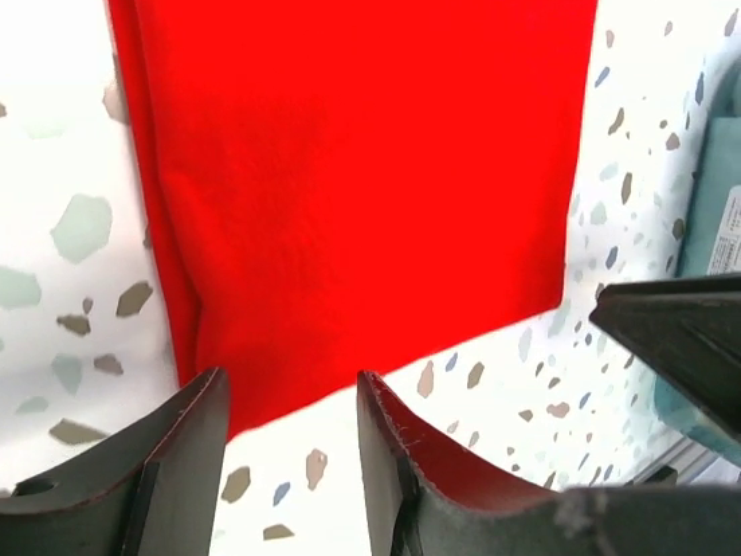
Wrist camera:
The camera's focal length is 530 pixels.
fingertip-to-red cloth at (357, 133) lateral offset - 22mm right.
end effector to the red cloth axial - 89mm.
